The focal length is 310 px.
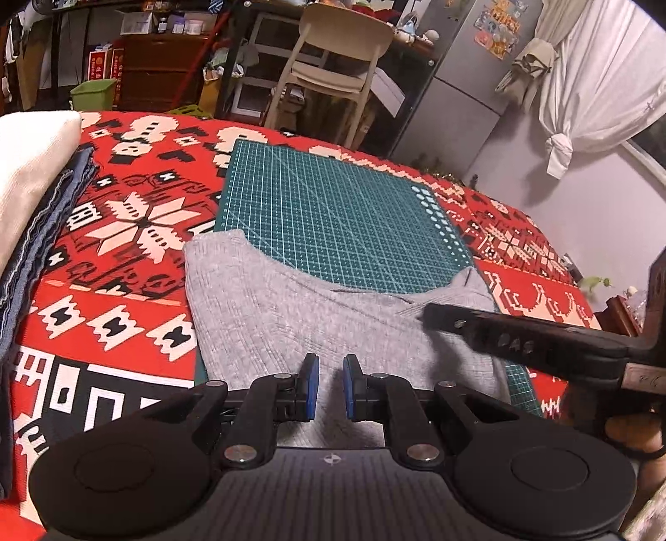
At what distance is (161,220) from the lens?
0.741 feet

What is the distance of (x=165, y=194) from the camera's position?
247 millimetres

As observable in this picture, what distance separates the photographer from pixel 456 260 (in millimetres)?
341

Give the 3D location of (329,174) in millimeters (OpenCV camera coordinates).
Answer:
(-5, -144, 366)

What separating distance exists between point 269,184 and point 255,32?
1.60 metres

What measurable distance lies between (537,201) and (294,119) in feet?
4.35

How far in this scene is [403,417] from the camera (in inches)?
2.99

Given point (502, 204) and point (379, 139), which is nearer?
point (502, 204)

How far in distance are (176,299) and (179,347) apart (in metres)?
0.04

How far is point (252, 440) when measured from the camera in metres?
0.06

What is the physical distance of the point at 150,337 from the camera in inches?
6.54

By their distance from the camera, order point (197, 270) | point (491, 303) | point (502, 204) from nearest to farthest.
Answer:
point (197, 270)
point (491, 303)
point (502, 204)

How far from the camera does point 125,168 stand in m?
0.25

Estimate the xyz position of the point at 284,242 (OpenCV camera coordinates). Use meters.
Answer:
(-0.042, -0.040, 0.258)

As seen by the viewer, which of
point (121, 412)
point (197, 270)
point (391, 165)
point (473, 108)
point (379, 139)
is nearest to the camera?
point (121, 412)

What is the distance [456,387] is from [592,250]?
139.7 cm

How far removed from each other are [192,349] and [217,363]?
27 millimetres

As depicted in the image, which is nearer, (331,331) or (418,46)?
(331,331)

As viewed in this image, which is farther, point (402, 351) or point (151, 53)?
point (151, 53)

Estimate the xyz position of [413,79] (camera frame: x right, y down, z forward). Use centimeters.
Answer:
(41.6, -110.4, 130.7)

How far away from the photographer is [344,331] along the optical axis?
19.7cm

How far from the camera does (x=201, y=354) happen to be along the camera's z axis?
6.83 inches

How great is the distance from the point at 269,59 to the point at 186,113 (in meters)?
0.56
